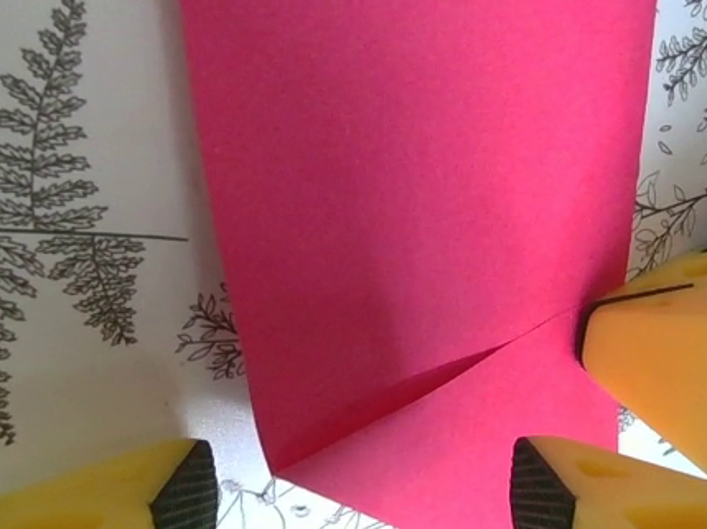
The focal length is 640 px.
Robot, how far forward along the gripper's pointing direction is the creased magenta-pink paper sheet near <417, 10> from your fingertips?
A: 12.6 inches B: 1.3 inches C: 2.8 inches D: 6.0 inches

B

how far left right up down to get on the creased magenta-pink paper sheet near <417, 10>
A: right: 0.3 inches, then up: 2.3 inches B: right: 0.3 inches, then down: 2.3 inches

A

